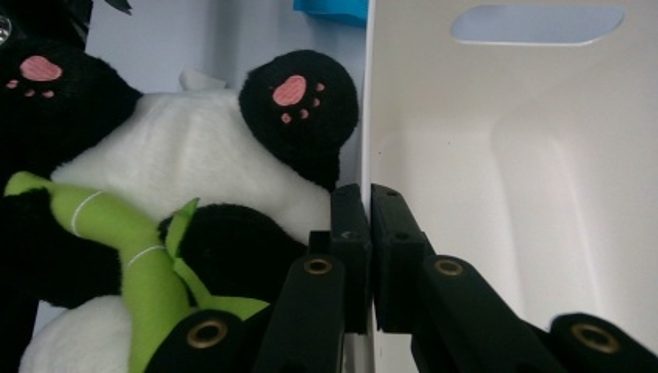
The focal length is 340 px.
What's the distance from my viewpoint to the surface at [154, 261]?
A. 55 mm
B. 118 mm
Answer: B.
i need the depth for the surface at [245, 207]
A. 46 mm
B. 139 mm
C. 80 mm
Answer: B.
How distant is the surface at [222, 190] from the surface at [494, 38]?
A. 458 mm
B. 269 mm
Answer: B.
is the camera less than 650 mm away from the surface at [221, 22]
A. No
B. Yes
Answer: B.
